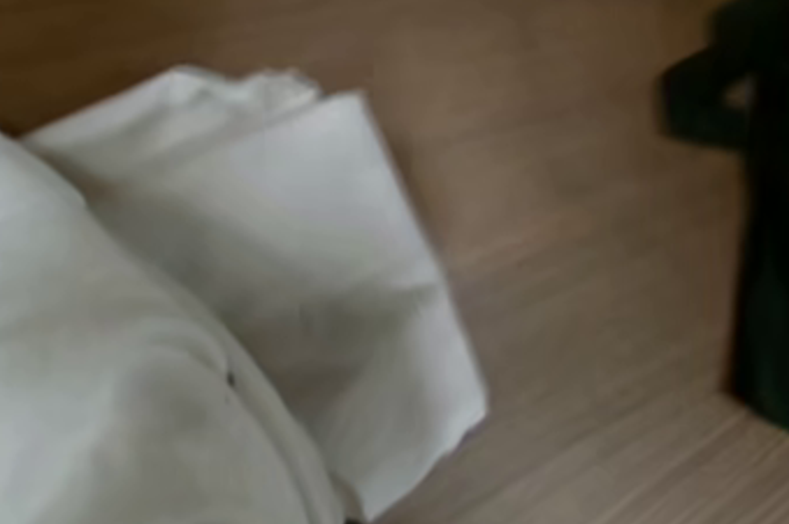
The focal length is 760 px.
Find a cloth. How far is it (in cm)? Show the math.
Pixel: (235, 177)
Opposite edges: (156, 79), (472, 425)
Apparent size = √((472 − 156)² + (425 − 79)²) = 469 px
Real size ≈ 15.6 cm
Depth = focal length × real size ÷ apparent size = 760 × 15.6 ÷ 469 = 25.3 cm
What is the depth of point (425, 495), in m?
0.272
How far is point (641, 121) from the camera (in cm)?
35.0
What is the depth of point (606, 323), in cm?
32.8
